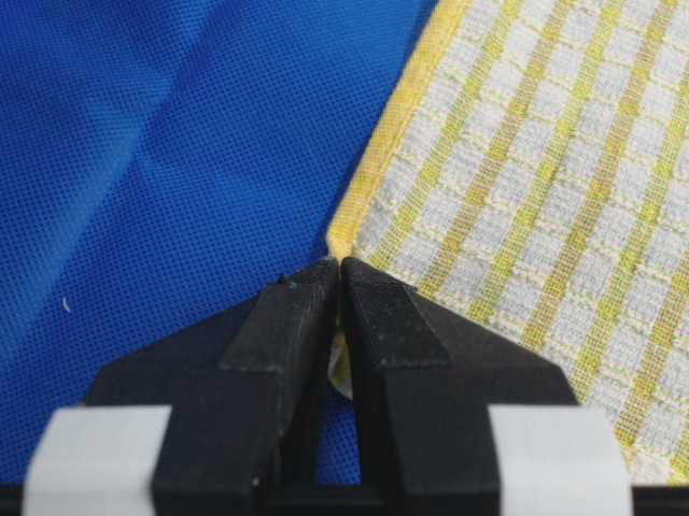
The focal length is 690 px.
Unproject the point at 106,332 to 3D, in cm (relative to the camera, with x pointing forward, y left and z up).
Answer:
(16.3, 5.4, -1.9)

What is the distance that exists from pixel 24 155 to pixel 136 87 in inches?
1.33

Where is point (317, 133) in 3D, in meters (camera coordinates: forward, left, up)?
(0.177, 0.004, 0.031)

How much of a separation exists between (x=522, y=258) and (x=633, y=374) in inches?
1.43

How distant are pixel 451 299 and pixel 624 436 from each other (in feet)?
0.165

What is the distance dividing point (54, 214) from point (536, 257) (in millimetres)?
120

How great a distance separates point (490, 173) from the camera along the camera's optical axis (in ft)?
0.566

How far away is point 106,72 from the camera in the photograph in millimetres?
183

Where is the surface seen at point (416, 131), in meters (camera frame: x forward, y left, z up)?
(0.176, -0.021, 0.031)

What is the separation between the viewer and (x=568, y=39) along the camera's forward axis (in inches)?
7.23

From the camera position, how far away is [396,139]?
0.174 m

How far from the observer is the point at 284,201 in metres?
0.172

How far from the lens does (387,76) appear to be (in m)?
0.181

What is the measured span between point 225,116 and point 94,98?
0.117 ft

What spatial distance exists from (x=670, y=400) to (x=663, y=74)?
85 millimetres

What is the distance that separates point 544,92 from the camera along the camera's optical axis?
179 mm

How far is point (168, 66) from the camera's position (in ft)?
0.605

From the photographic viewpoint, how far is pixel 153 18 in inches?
7.32
